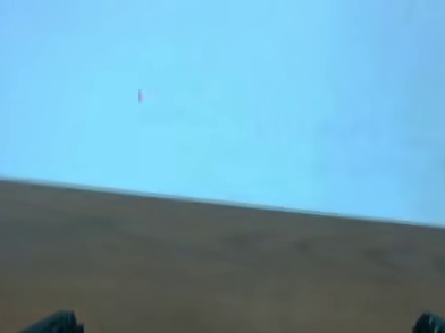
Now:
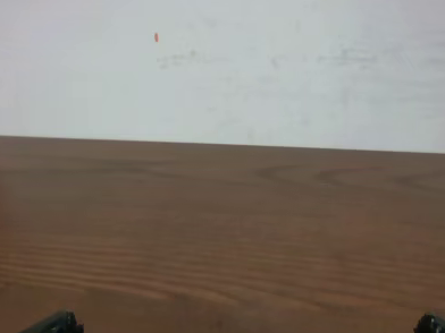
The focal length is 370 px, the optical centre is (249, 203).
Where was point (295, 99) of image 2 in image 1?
[276, 164]
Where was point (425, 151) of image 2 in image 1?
[399, 219]
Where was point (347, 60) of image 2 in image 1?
[328, 133]
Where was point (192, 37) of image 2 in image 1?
[177, 101]
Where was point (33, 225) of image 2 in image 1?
[2, 294]
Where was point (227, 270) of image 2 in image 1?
out of view
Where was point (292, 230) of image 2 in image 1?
[261, 312]
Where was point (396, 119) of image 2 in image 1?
[373, 189]
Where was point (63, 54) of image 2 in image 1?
[48, 107]
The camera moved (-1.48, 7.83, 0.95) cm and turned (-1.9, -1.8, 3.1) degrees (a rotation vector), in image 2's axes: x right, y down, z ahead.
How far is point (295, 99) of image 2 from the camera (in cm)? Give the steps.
Same point in image 1: (276, 164)
Lens distortion: small
Without the rotation = (276, 164) rotated by (1.9, 1.8, -3.1) degrees = (285, 150)
Parallax in y = 150 − 99 = 51 px
Pixels from centre = 150 − 203 = -53 px
Depth = (focal length × move down − pixels from centre × move ahead) / parallax = (370 × 7.83 − (-53) × 0.95) / 51 = (2897.1 − (-50.35)) / 51 = 2947.45 / 51 = 57.8 cm
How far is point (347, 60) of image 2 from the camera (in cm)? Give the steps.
Same point in image 1: (328, 133)
Lens distortion: small
Without the rotation = (328, 133) rotated by (1.9, 1.8, -3.1) degrees = (337, 115)
Parallax in y = 115 − 60 = 55 px
Pixels from centre = 115 − 203 = -88 px
Depth = (focal length × move down − pixels from centre × move ahead) / parallax = (370 × 7.83 − (-88) × 0.95) / 55 = (2897.1 − (-83.6)) / 55 = 2980.7 / 55 = 54.2 cm
